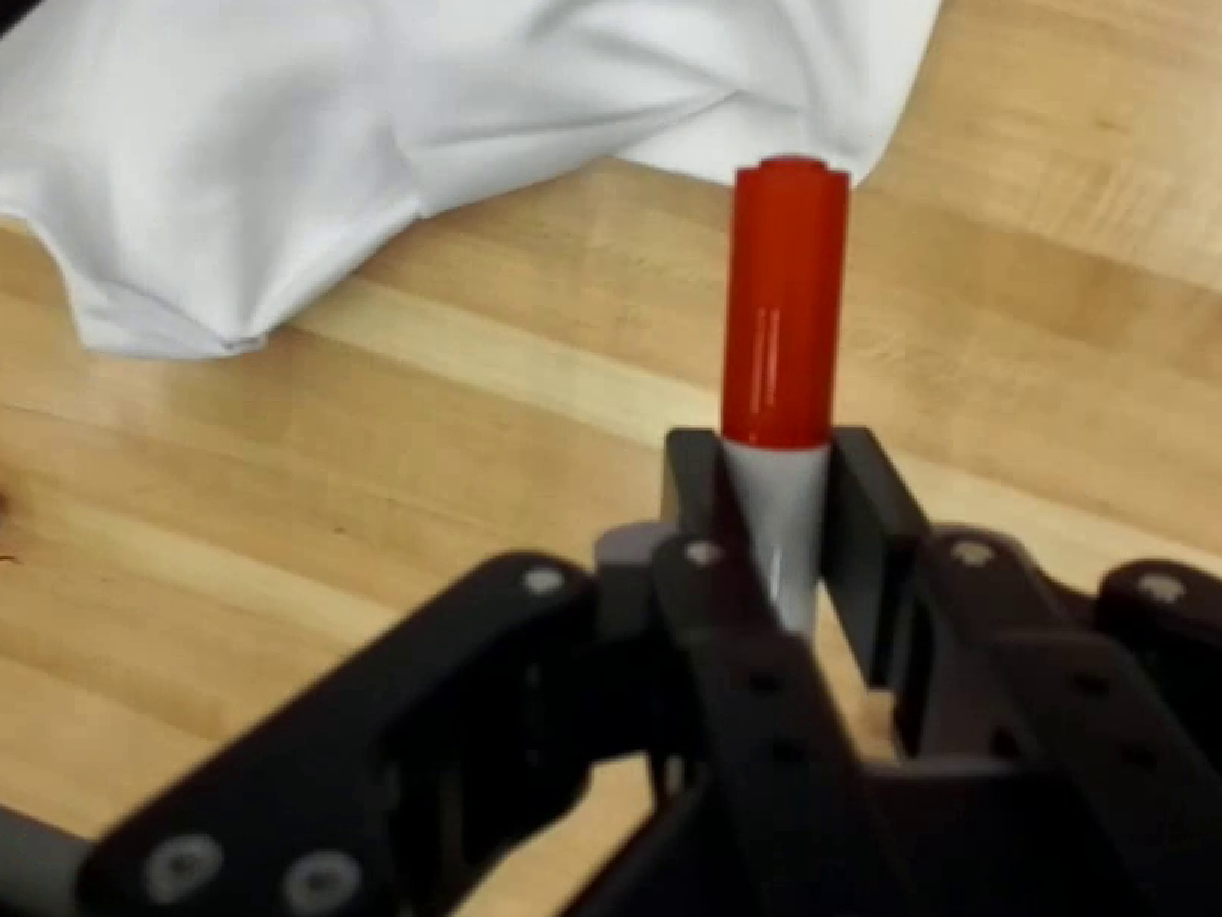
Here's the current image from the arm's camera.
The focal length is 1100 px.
1. The red cap at (791, 196): which way does the white cloth at (436, 23) have to move to get there, right or left?
right
2. Answer farther or closer: relative to the camera, which way must the red cap at (791, 196) move to reach the white cloth at (436, 23)?
farther
3. To bring the white cloth at (436, 23) over to the red cap at (791, 196), does the robot need to move it down or up in the image?
down
4. Is the 3 centimetres opening of the gripper wide enough for the red cap at (791, 196)? Write 1 for yes and 0 for no.
1
